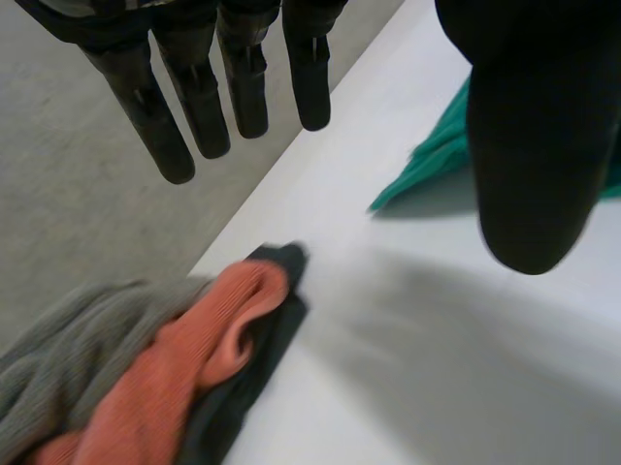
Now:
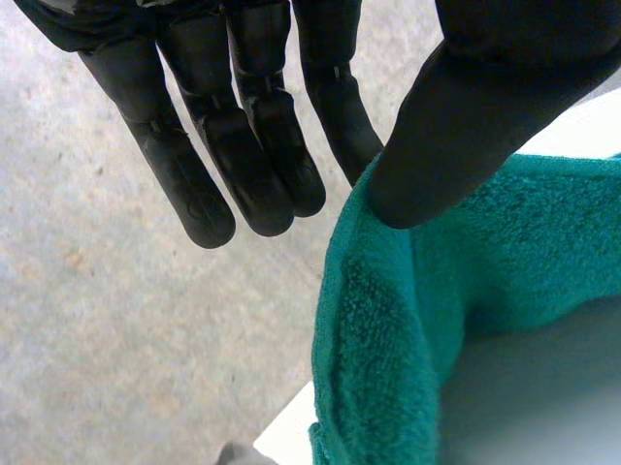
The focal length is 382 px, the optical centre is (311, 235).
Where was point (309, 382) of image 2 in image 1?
[224, 228]
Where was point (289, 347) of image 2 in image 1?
[199, 196]
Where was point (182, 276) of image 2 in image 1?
[64, 127]
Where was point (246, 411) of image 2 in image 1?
[164, 261]
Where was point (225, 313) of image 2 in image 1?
[123, 165]
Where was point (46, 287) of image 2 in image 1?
out of view
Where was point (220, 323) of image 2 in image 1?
[119, 176]
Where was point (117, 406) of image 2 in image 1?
[20, 269]
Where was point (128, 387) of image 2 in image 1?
[28, 250]
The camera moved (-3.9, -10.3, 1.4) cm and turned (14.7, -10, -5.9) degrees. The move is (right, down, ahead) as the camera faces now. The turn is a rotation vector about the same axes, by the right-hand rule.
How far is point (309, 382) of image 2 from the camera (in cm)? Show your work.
Same point in image 1: (224, 228)
Lens distortion: small
Without the rotation = (224, 228) rotated by (-14.7, 10, 5.9) degrees = (287, 321)
Shift in y = 321 − 382 = -61 px
Pixels from centre = 321 − 235 = 86 px
Depth = (focal length × move down − pixels from centre × move ahead) ÷ shift = (382 × (-10.3) − 86 × 1.4) ÷ (-61) = (-3934.6 − 120.4) ÷ (-61) = -4055 ÷ (-61) = 66.5 cm
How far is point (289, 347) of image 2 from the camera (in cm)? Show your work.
Same point in image 1: (199, 196)
Lens distortion: small
Without the rotation = (199, 196) rotated by (-14.7, 10, 5.9) degrees = (268, 287)
Shift in y = 287 − 347 = -60 px
Pixels from centre = 287 − 235 = 52 px
Depth = (focal length × move down − pixels from centre × move ahead) ÷ shift = (382 × (-10.3) − 52 × 1.4) ÷ (-60) = (-3934.6 − 72.8) ÷ (-60) = -4007.4 ÷ (-60) = 66.8 cm
